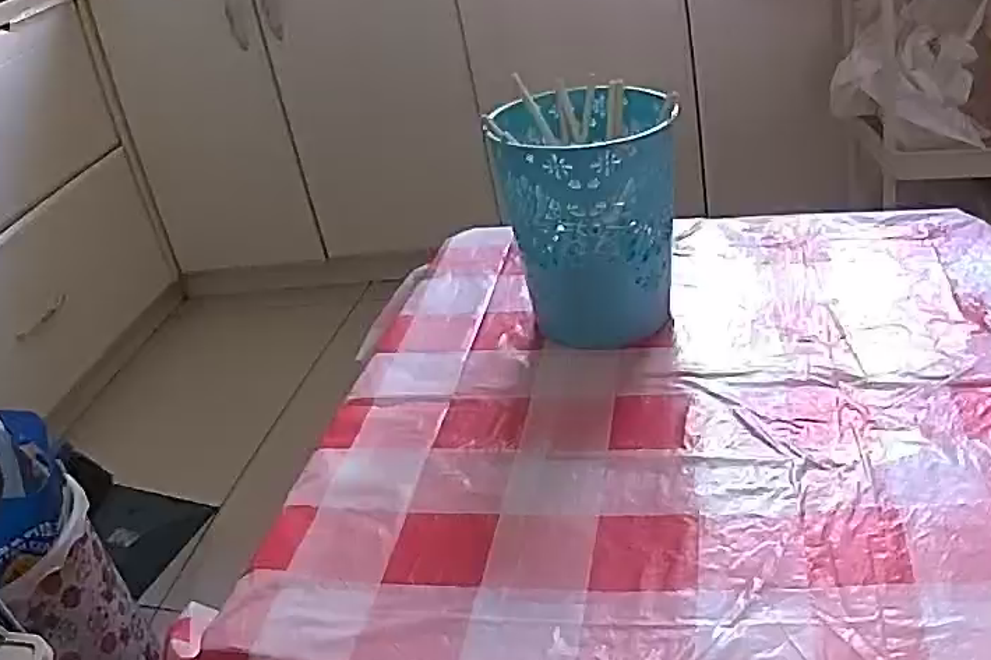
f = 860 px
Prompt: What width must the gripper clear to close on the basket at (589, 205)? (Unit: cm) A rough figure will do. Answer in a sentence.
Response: From the image, the width of the basket at (589, 205) is estimated at 11 centimeters.

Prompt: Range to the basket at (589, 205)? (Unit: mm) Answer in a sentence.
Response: Measured from the camera, the basket at (589, 205) is 529 millimeters away.

